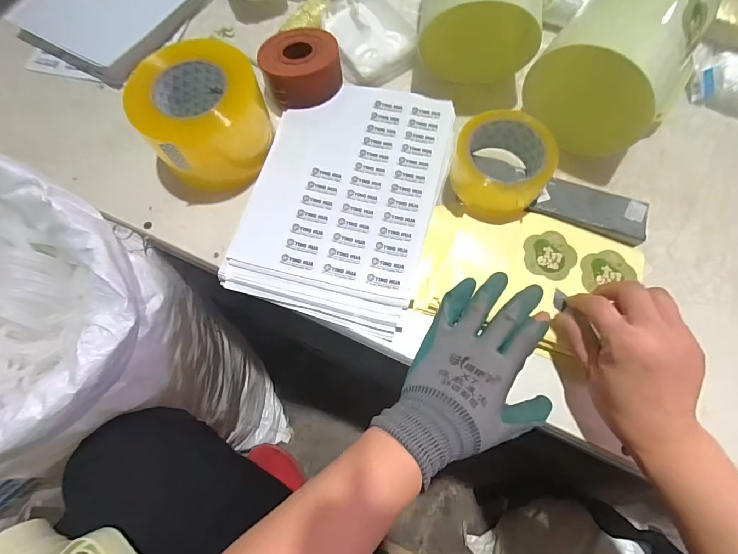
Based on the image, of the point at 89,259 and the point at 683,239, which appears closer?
the point at 89,259

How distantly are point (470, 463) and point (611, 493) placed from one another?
28.6 cm

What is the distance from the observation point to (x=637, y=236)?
1.354 ft

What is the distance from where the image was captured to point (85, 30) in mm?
530

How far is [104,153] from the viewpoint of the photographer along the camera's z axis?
0.491 m

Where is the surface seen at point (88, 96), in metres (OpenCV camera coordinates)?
(-0.371, -0.238, 0.514)

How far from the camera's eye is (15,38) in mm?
550

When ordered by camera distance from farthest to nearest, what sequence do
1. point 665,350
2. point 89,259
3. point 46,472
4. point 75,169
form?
1. point 75,169
2. point 46,472
3. point 89,259
4. point 665,350

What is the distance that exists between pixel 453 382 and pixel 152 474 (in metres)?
0.354

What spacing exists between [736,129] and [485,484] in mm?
704

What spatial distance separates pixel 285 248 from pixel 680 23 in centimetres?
45.3

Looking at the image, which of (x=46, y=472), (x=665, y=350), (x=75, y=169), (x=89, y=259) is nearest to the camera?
(x=665, y=350)

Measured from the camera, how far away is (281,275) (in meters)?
0.417

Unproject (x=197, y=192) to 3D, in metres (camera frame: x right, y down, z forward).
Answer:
(-0.202, -0.099, 0.459)

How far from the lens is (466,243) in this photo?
43.2 cm

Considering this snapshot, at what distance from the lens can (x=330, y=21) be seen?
0.531 m

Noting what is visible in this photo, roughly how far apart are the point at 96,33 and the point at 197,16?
135mm

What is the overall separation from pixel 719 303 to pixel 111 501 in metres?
0.680

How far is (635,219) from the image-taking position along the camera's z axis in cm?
42.1

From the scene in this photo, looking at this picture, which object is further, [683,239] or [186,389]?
[186,389]

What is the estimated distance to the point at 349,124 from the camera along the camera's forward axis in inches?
19.03

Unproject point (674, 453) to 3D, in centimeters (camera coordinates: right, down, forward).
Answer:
(23.5, 13.6, 30.0)
